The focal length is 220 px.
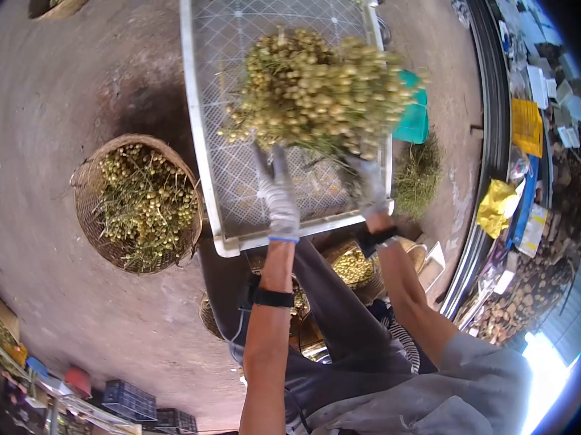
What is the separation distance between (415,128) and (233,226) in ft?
3.043

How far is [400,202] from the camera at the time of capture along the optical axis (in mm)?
1195

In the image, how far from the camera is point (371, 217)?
1.449 ft

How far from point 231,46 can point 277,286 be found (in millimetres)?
567

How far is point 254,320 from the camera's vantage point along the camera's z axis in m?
0.314

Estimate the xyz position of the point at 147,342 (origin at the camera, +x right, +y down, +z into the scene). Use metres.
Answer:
(-0.877, 0.806, 1.030)

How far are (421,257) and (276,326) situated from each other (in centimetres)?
135.6

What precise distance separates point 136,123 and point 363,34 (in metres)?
0.887

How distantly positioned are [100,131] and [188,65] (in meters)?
0.595

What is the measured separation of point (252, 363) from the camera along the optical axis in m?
0.274

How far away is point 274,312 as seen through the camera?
1.037ft

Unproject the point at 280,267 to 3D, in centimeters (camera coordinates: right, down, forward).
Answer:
(-1.5, 7.8, 33.9)

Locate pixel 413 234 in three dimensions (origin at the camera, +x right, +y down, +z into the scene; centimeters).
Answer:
(88.0, 12.3, 140.5)

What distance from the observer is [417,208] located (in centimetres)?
118.4

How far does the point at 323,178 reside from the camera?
673 mm

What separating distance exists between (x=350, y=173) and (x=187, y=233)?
0.634 m

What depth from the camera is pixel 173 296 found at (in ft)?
3.238

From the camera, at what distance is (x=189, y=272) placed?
0.973m
